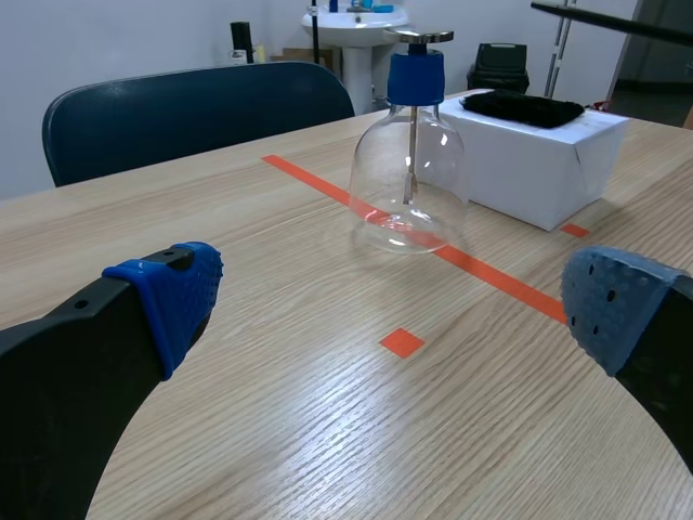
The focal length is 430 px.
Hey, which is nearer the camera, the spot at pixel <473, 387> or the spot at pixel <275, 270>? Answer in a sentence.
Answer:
Between the spot at pixel <473, 387> and the spot at pixel <275, 270>, the lens is nearest to the spot at pixel <473, 387>.
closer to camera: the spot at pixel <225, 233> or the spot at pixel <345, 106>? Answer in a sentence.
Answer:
Comparing the spot at pixel <225, 233> and the spot at pixel <345, 106>, the smaller distance from the camera belongs to the spot at pixel <225, 233>.
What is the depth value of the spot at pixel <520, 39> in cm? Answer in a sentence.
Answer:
Relative to the camera, the spot at pixel <520, 39> sits at a depth of 263.3 centimeters.
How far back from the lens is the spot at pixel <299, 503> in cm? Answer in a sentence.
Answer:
The spot at pixel <299, 503> appears at a camera distance of 17.8 centimeters.
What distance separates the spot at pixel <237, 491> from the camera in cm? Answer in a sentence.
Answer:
From where the picture was taken, the spot at pixel <237, 491> is about 18.2 centimeters away.
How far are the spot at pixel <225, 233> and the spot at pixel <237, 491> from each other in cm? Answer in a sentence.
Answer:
The real-world distance between the spot at pixel <225, 233> and the spot at pixel <237, 491> is approximately 22.9 centimeters.
